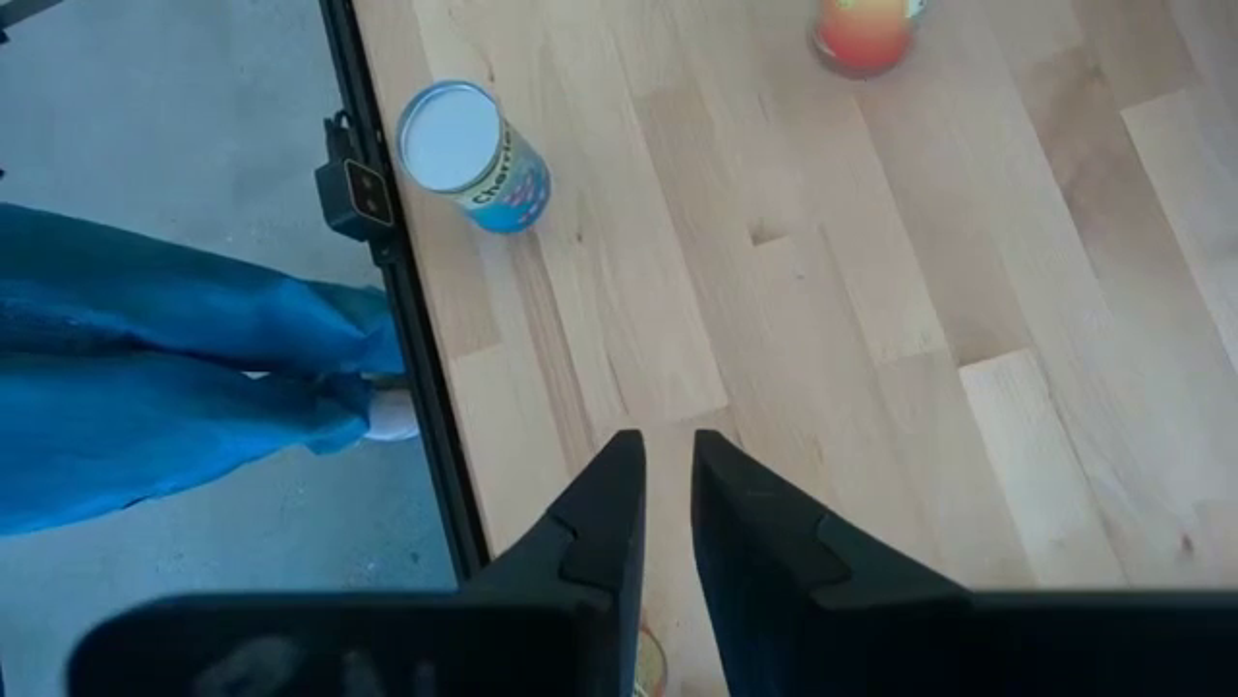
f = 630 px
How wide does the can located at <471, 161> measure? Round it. 6 cm
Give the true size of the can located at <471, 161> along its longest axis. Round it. 11 cm
